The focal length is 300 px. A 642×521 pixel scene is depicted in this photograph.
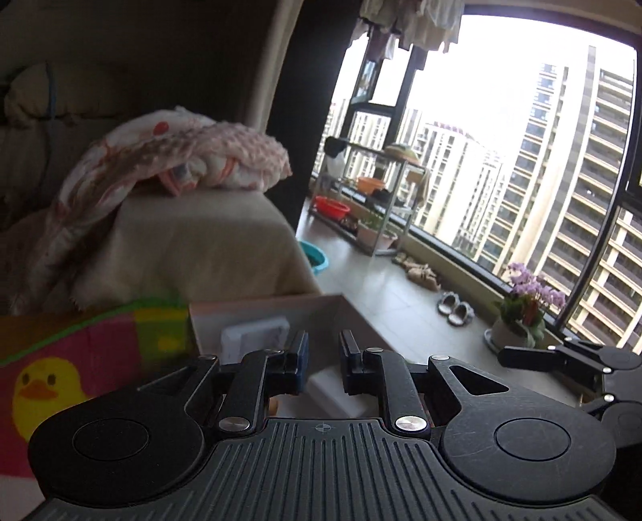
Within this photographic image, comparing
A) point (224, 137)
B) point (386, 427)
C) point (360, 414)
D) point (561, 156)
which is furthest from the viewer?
point (561, 156)

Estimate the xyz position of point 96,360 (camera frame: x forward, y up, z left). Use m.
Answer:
(0.245, -0.104, 0.243)

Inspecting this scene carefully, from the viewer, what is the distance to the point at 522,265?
1488mm

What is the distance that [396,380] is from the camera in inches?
3.16

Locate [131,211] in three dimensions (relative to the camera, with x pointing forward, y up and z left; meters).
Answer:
(0.315, 0.066, 0.235)

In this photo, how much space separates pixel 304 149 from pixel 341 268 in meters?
1.06

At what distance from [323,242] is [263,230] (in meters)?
1.84

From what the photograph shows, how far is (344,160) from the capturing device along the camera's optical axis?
258.5 cm

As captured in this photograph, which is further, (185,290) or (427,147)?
(427,147)

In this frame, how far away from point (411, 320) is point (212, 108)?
1395 mm

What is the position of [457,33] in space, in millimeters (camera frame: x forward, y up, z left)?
(1433, 1581, -930)

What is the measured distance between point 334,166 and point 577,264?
7.078 feet

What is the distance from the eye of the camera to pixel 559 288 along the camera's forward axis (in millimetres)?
1567

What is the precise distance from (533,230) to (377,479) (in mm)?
2368

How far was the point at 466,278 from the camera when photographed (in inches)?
75.54

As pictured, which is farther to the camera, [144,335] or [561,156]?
[561,156]

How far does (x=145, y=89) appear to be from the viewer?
0.72 m

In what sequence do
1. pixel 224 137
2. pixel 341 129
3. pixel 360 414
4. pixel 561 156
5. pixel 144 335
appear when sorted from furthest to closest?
pixel 341 129 > pixel 561 156 > pixel 224 137 > pixel 144 335 > pixel 360 414

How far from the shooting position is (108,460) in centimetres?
4.0

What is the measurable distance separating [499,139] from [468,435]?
2.50 m

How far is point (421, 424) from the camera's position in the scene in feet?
0.20

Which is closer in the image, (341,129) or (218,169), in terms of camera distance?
(218,169)

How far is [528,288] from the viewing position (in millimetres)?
1349
